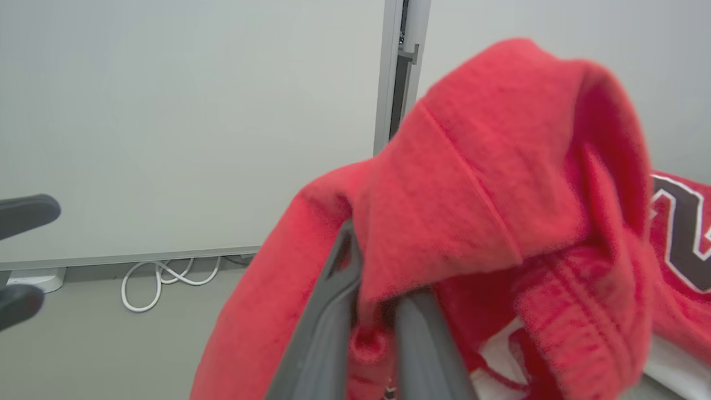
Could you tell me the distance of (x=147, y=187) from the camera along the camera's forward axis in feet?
2.122

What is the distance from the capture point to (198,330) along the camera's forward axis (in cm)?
65.8

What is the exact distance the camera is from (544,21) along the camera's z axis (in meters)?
0.587

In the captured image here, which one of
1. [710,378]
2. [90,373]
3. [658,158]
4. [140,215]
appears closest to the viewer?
[710,378]

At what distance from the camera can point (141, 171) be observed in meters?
0.630

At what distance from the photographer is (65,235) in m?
0.669

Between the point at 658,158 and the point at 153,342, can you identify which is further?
the point at 658,158

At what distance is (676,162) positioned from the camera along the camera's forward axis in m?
0.792

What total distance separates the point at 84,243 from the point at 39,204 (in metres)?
0.719

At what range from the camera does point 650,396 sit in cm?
19.1

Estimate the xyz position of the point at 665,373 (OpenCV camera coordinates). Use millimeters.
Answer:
(193, 108, 188)

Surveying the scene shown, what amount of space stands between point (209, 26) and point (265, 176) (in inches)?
10.40

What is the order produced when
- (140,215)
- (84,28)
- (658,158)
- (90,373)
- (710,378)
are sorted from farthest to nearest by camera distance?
(658,158) > (140,215) > (90,373) > (84,28) > (710,378)

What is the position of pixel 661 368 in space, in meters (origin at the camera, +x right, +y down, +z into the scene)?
(0.190, 0.105, 0.189)

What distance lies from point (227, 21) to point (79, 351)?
0.627 meters

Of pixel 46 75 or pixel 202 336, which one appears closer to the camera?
pixel 46 75

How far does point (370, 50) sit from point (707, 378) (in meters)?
0.575

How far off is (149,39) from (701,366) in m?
0.716

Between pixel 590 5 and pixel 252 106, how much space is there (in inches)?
24.77

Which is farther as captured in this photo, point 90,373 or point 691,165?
point 691,165

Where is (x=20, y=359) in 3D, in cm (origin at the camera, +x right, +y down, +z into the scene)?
(-59.0, 28.0, 58.5)

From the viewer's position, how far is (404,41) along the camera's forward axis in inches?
23.24

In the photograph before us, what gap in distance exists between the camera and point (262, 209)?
2.321 feet
